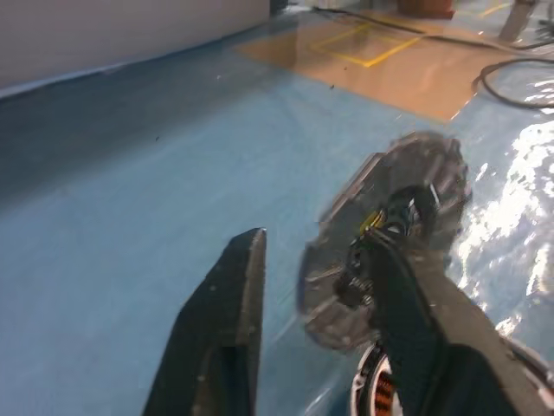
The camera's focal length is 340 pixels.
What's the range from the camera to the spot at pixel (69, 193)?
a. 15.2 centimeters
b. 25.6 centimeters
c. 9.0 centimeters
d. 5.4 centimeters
b.
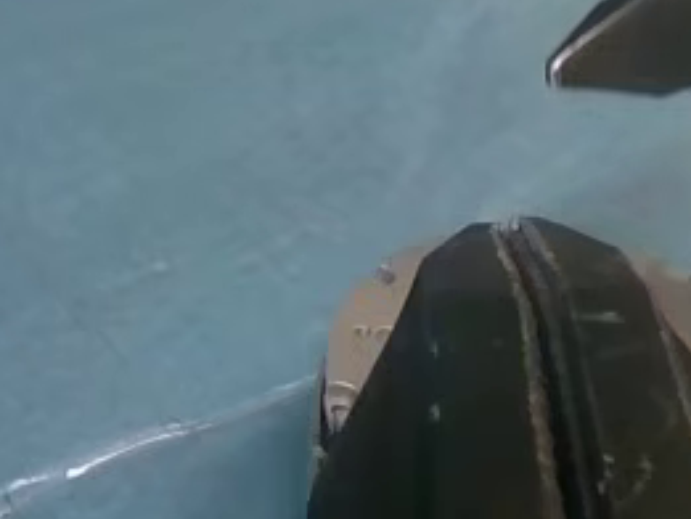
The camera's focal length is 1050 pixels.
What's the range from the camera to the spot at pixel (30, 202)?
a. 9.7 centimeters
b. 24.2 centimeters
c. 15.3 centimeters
b.
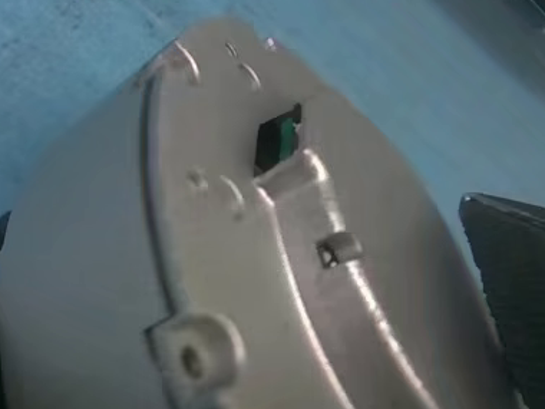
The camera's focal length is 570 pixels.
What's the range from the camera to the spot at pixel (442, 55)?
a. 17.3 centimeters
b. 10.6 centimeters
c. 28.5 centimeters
c.
